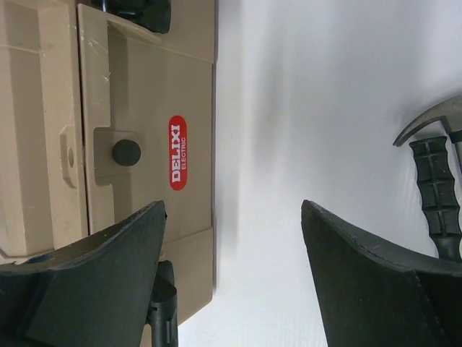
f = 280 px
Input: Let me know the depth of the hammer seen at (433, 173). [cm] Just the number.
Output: 20.1
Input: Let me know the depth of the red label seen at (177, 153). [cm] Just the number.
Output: 29.1
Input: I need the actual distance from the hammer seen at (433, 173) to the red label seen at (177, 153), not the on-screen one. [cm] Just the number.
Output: 22.2
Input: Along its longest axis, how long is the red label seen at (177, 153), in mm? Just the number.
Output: 77
